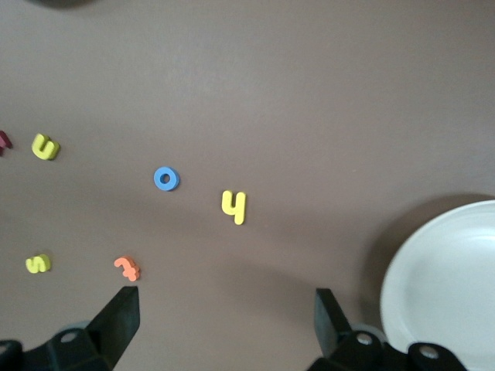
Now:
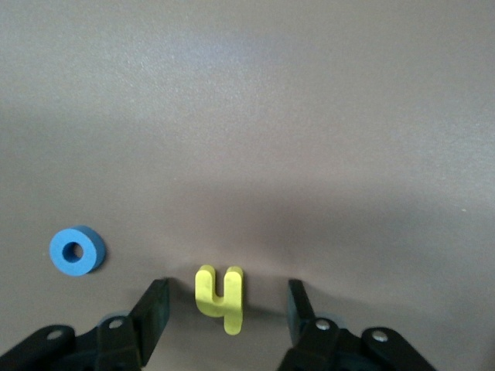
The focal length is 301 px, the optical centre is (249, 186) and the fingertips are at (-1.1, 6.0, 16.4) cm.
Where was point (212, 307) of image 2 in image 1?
[229, 210]
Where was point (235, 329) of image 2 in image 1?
[240, 222]
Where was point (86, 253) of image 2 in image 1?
[171, 179]
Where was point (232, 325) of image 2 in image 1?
[238, 220]
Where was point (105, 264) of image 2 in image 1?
[179, 187]
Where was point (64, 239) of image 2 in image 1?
[161, 172]
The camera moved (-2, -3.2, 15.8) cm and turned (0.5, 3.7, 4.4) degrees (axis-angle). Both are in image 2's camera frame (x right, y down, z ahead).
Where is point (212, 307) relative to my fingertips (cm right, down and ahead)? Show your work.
Match in image 1: (229, 210)
Lens distortion: small
Without the rotation = (229, 210) rotated by (-0.5, -3.7, -4.4) degrees = (211, 215)
Parallax in y = 215 - 307 = -92 px
Pixels from centre = 215 - 186 = 29 px
Depth = (focal length * move down - pixels from centre * move ahead) / parallax = (301 * (-3.2) - 29 * 15.8) / (-92) = (-963.2 - 458.2) / (-92) = -1421.4 / (-92) = 15.5 cm
Right of the camera = (x - centre x) * depth / focal length = (212 - 249) * 15.5 / 301 = -1.9 cm
Down from the camera = (y - centre y) * depth / focal length = (307 - 186) * 15.5 / 301 = 6.2 cm
From the fingertips = (right, down, depth) - fingertips = (-1.9, 6.2, 15.5) - (-1.1, 6.0, 16.4) = (-0.8, 0.2, -0.9) cm
Between the fingers? yes
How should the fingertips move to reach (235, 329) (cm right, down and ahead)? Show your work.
Match in image 1: (240, 222)
Lens distortion: small
Without the rotation = (240, 222) rotated by (-0.5, -3.7, -4.4) degrees = (223, 226)
Parallax in y = 226 - 329 = -103 px
Pixels from centre = 226 - 186 = 40 px
Depth = (focal length * move down - pixels from centre * move ahead) / parallax = (301 * (-3.2) - 40 * 15.8) / (-103) = (-963.2 - 632) / (-103) = -1595.2 / (-103) = 15.5 cm
Right of the camera = (x - centre x) * depth / focal length = (235 - 249) * 15.5 / 301 = -0.7 cm
Down from the camera = (y - centre y) * depth / focal length = (329 - 186) * 15.5 / 301 = 7.4 cm
From the fingertips = (right, down, depth) - fingertips = (-0.7, 7.4, 15.5) - (-1.1, 6.0, 16.4) = (0.4, 1.4, -0.9) cm
Between the fingers? maybe
